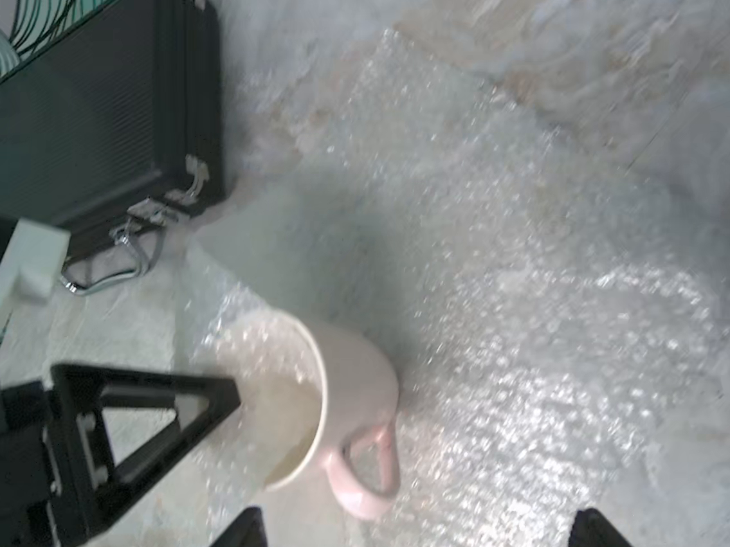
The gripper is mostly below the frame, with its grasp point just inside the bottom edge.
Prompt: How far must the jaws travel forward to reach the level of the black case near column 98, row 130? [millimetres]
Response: 337 mm

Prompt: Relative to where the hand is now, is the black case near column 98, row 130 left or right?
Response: left

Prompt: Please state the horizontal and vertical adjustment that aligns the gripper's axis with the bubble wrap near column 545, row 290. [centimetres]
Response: right: 8.0 cm / down: 3.4 cm

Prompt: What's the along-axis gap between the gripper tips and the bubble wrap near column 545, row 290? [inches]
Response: 7.0 in

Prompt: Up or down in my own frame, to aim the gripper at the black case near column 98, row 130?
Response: up

